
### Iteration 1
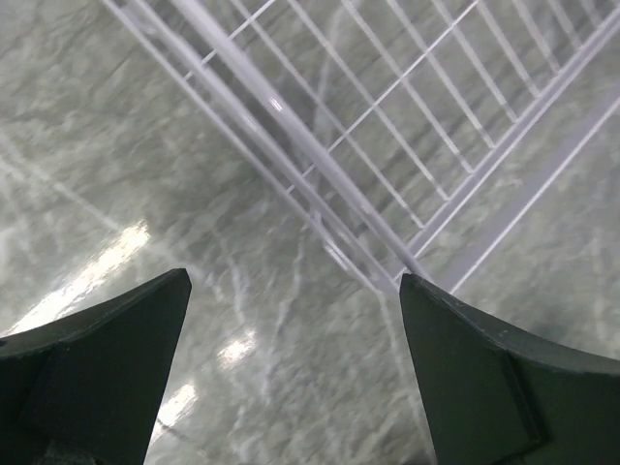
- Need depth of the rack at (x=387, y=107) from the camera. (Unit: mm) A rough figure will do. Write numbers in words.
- two hundred eighty-nine millimetres

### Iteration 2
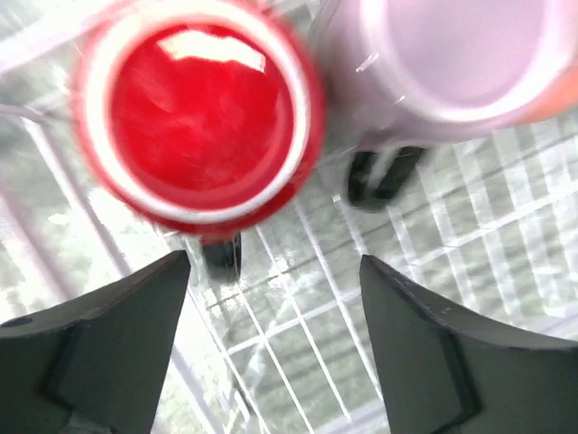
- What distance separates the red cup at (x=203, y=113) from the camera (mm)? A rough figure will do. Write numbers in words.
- one hundred twenty-seven millimetres
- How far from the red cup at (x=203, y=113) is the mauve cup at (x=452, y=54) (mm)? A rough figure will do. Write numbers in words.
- ninety-five millimetres
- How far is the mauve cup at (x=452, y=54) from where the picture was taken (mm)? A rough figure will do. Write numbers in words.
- one hundred thirty-one millimetres
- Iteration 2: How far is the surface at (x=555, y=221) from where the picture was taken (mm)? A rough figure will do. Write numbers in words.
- two hundred ninety-two millimetres
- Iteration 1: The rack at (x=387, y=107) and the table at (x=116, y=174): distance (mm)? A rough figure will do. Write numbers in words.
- one hundred ninety-eight millimetres

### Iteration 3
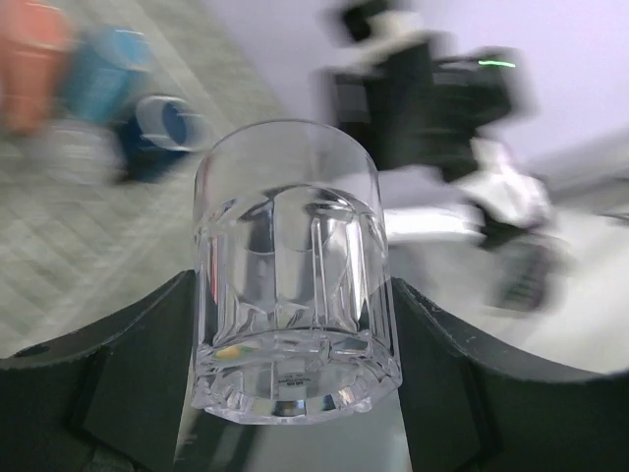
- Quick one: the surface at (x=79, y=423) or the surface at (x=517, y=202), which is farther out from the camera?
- the surface at (x=517, y=202)
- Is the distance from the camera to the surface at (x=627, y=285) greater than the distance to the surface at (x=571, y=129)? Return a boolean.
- true
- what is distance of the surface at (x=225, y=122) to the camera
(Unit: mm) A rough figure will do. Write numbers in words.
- seven hundred twenty millimetres
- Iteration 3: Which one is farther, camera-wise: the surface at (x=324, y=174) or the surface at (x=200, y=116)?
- the surface at (x=200, y=116)
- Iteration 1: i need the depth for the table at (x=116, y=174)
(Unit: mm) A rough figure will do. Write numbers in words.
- two hundred forty-two millimetres
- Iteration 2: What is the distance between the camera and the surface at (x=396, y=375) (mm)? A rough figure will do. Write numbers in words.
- ninety-nine millimetres
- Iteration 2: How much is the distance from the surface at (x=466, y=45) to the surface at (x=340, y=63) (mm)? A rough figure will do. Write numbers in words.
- forty-seven millimetres
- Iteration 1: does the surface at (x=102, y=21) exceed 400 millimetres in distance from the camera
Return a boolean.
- false
